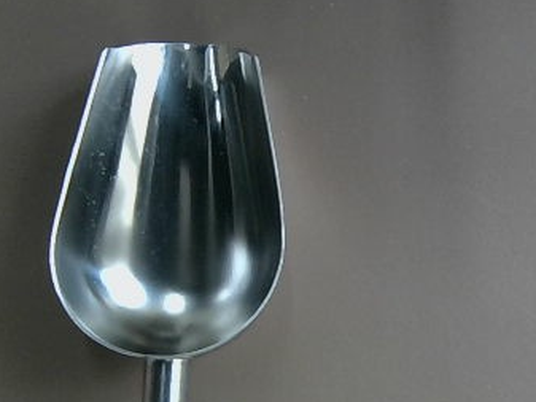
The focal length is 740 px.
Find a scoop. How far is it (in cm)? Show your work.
Location: (166, 258)
Endpoints: (53, 284), (237, 334)
Size in the image = √((237 − 53)² + (334 − 284)²) = 191 px
Actual size ≈ 7.7 cm
Depth = focal length × actual size / size in the image = 740 × 7.7 / 191 = 29.8 cm
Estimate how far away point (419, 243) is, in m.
0.34
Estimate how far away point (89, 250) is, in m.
0.31
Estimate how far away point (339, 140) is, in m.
0.34
